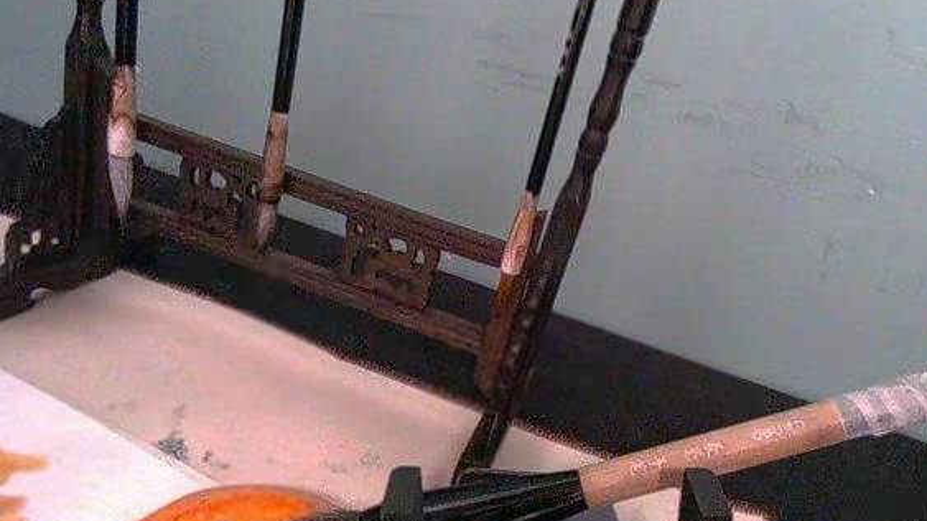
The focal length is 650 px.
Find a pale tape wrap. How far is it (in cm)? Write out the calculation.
Position in the image: (909, 401)
Edges: (889, 384), (902, 428)
Apparent span = √((902 - 889)² + (428 - 384)²) = 46 px
True span ≈ 1.3 cm
Depth = focal length · true span / apparent span = 650 · 1.3 / 46 = 18.4 cm
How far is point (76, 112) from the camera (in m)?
0.315
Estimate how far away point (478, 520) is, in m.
0.198
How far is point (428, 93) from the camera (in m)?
0.460
